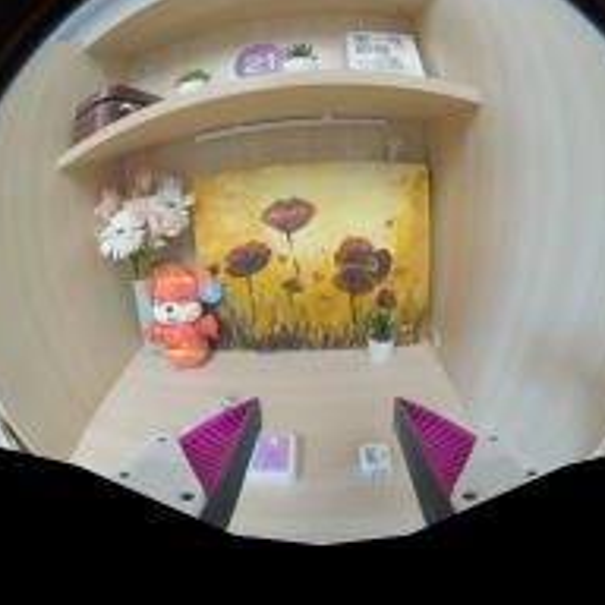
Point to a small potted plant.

(379, 329)

